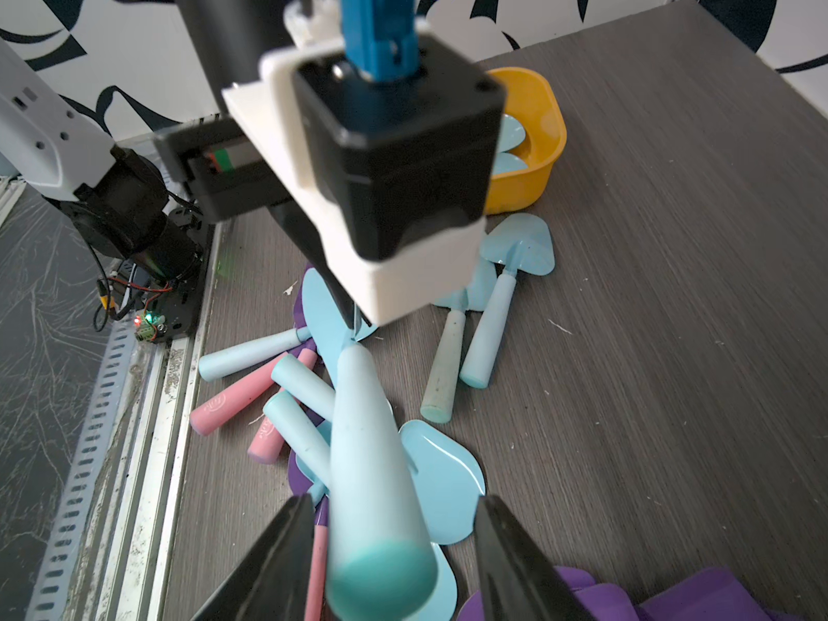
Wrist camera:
Are the gripper and the pale shovel handle at (440, 389) aligned to within 40 mm? no
I want to know the distance between the gripper fingertips and the pink handle at (268, 443). Report lengths in mm. Number only. 236
Is the separation between the light blue shovel at (516, 244) and the tool tip below 170 mm? no
L/R offset to the yellow box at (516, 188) from the tips, in mm? 116 to the right
Suppose you drive the end effector forward by 300 mm. Would you still come up short of the pale shovel handle at (440, 389)? no
